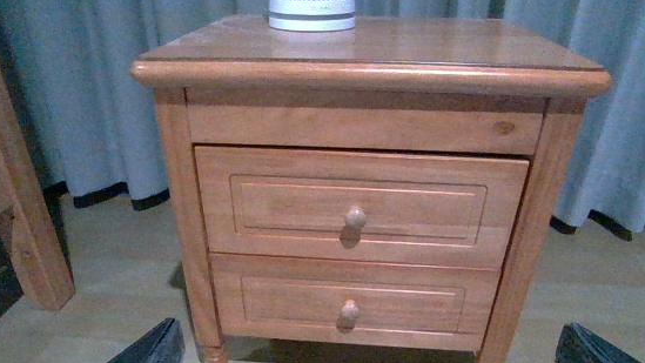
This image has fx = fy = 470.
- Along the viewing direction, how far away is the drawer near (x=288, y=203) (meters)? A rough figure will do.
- About 0.51 m
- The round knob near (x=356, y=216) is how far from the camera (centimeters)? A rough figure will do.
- About 51 cm
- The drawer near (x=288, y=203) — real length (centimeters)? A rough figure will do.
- About 34 cm
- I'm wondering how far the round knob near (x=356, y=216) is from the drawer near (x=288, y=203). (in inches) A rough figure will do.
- About 3 in
